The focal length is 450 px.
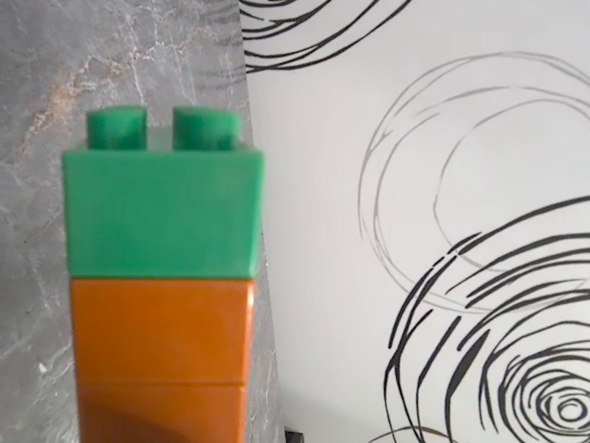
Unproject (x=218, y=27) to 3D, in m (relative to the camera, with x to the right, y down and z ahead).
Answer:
(-0.058, -0.131, 0.335)

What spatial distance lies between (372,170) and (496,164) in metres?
0.092

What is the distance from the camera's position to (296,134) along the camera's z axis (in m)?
0.455

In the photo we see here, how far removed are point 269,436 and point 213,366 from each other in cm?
35.4

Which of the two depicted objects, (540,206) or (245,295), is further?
(540,206)

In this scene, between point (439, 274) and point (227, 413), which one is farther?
point (439, 274)

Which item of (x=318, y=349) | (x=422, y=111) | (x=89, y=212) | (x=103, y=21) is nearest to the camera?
(x=89, y=212)

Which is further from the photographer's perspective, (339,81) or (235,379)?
(339,81)

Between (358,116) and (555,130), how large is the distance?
0.143 m

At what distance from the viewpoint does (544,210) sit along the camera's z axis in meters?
0.442

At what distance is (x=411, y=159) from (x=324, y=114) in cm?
8.4

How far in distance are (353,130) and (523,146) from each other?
0.128 metres

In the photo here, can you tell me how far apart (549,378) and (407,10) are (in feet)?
1.053

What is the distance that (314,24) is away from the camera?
17.29 inches

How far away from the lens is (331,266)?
470mm

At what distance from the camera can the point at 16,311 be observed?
122mm

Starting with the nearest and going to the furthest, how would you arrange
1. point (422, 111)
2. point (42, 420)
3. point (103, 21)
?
1. point (42, 420)
2. point (103, 21)
3. point (422, 111)

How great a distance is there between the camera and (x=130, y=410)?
0.245 feet

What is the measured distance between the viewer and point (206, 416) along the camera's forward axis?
3.12 inches

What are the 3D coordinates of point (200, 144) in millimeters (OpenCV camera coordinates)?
(-15, -11, 70)

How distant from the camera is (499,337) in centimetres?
46.3

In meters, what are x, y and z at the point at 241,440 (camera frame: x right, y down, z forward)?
(-0.010, 0.039, 0.083)

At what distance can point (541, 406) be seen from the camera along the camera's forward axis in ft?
1.539
